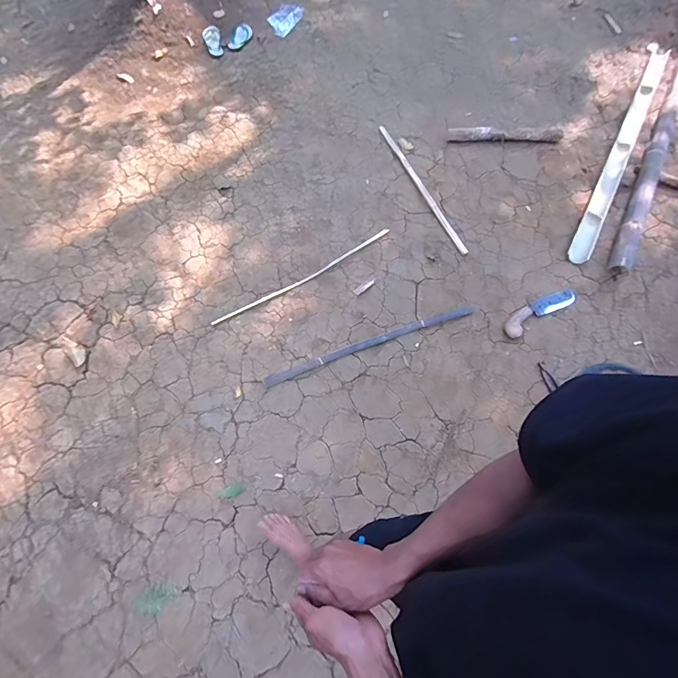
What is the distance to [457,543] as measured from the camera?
44.2 cm

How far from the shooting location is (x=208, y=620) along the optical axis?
3.914 ft

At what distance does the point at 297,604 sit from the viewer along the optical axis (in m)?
0.489

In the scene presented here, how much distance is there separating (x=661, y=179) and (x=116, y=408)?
2.630m

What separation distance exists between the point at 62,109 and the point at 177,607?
2487mm

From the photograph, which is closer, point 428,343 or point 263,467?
point 263,467

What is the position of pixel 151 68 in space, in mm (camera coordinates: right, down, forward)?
(-1073, -1548, 2303)

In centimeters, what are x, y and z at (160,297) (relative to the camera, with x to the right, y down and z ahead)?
(-75.5, -17.8, 170.9)

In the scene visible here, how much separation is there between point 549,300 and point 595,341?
9.33 inches

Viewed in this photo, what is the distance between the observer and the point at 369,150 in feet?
6.835

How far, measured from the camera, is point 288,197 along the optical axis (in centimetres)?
192.9

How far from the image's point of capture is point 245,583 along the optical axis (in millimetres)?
1242

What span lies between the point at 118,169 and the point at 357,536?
6.751ft

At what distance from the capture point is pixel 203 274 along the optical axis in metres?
1.758

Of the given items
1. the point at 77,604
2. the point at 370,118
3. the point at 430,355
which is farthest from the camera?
the point at 370,118

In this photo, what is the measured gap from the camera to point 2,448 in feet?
4.619

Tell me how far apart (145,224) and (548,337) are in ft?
6.004

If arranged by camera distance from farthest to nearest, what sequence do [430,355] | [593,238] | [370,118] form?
[370,118], [593,238], [430,355]

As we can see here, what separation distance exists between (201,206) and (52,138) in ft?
3.109

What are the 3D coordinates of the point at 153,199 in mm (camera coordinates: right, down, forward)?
(-889, -665, 1928)

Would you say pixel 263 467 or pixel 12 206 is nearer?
pixel 263 467

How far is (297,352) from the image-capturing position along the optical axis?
1.596 m

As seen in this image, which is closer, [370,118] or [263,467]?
[263,467]
